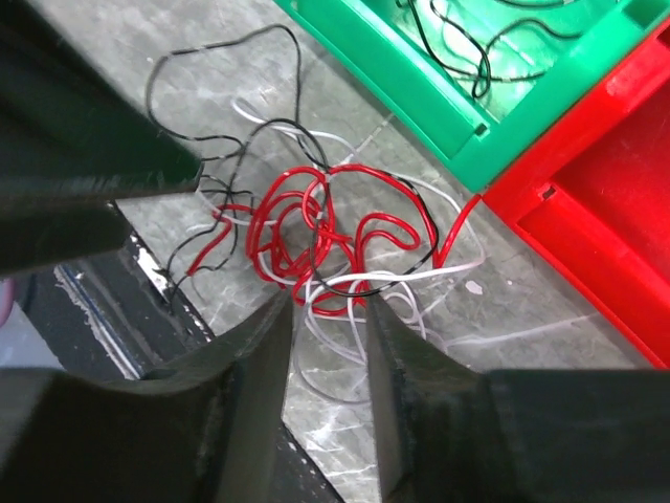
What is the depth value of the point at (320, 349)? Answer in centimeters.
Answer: Approx. 22.0 centimeters
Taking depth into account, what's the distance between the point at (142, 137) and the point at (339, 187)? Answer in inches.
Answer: Approx. 4.2 inches
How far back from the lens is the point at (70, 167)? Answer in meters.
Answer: Approx. 0.096 meters
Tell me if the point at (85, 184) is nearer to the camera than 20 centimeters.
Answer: Yes
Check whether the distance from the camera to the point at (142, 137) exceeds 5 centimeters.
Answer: Yes
